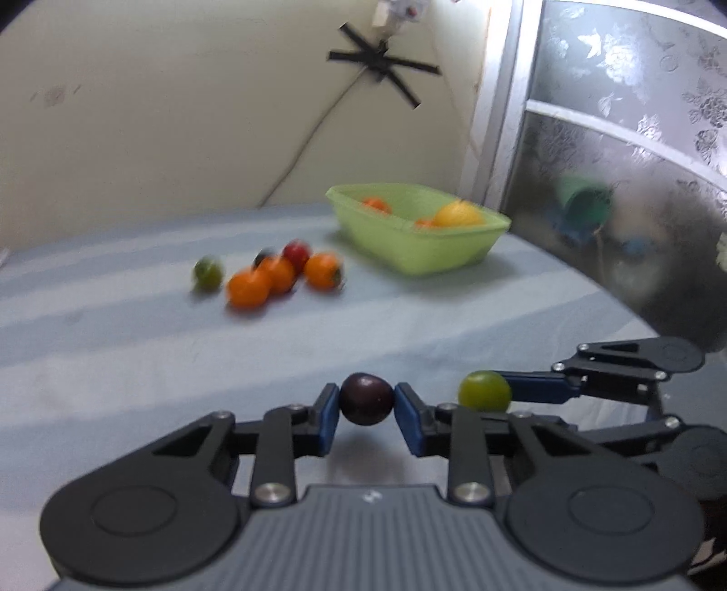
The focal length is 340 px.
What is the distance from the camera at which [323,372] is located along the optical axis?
203 millimetres

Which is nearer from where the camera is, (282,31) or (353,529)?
(353,529)

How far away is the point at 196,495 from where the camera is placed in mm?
54

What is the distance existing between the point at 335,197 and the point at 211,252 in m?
0.144

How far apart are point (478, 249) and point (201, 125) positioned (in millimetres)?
400

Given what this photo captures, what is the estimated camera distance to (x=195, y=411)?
0.159 m

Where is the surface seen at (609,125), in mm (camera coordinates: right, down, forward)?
(402, -322, 405)

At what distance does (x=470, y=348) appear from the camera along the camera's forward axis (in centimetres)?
24.4

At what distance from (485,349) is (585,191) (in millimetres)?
452

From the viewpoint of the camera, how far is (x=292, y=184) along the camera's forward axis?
1.637 feet

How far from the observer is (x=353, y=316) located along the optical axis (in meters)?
0.255

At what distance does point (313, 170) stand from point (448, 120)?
0.957 feet

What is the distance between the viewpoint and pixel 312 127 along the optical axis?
18.11 inches

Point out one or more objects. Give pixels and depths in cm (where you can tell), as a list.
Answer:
- light green basket (408, 245): 29.9 cm
- pale blue striped cloth (136, 354): 18.1 cm
- cable (324, 116)
- patterned glass door (626, 182)
- yellow fruit (458, 214): 35.2 cm
- dark purple fruit (366, 398): 13.9 cm

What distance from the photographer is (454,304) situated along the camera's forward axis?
29.1 centimetres

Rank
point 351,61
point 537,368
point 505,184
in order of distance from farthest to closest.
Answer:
1. point 505,184
2. point 351,61
3. point 537,368

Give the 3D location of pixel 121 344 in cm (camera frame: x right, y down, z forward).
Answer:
(-17.4, 2.1, 18.5)

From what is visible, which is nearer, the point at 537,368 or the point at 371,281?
the point at 537,368
